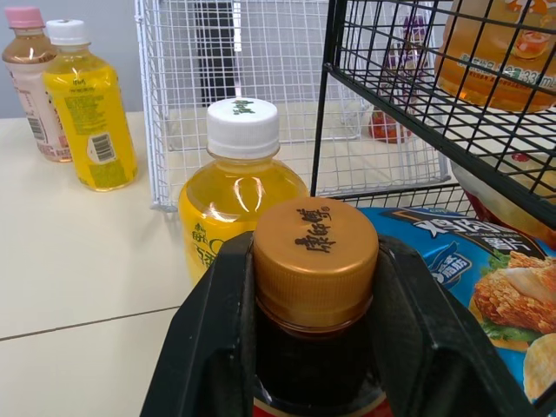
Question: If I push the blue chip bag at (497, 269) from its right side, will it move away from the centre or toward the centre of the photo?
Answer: toward the centre

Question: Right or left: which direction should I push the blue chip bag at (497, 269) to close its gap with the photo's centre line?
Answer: left

